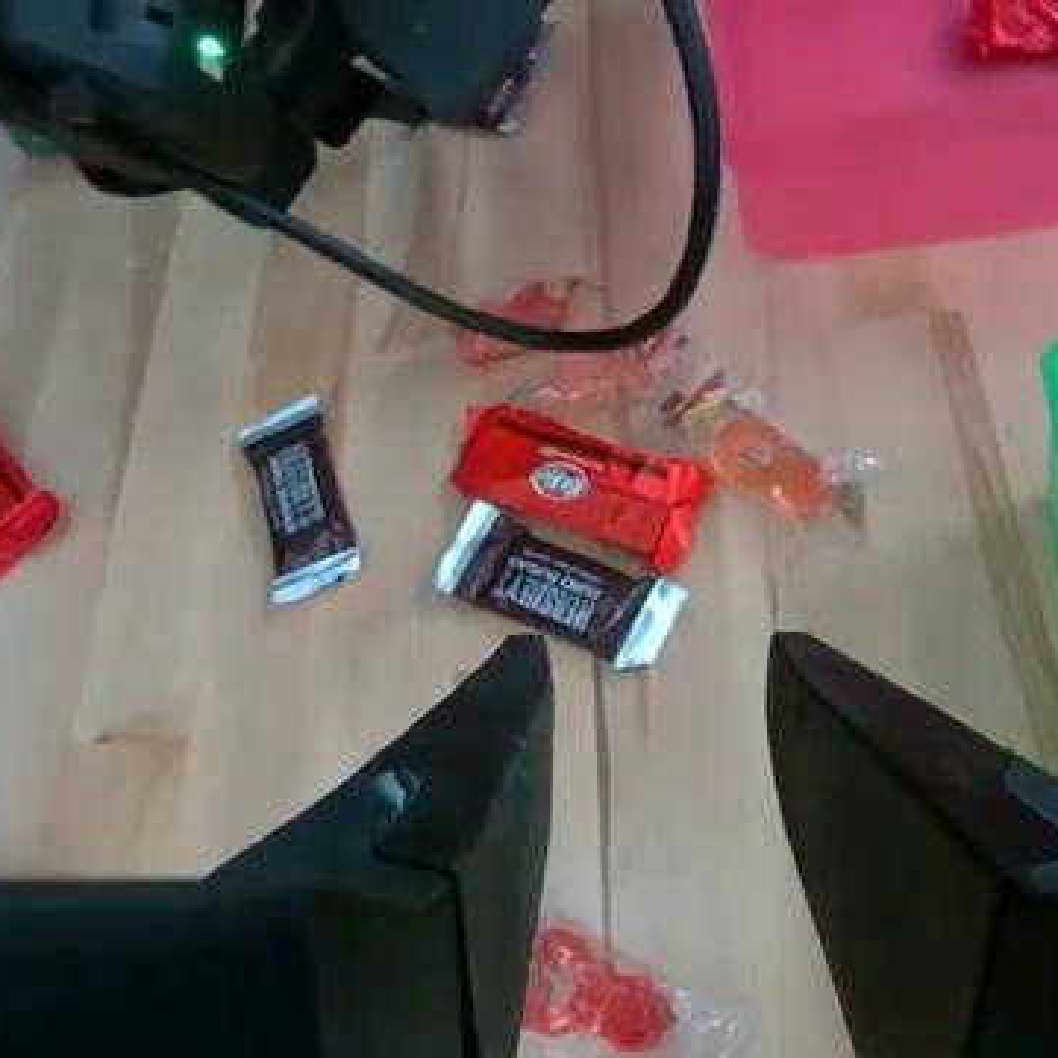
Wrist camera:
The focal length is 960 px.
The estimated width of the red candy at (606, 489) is 2.9 cm.
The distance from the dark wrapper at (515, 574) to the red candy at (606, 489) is 3.9 cm.
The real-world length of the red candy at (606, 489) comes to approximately 8.2 cm.
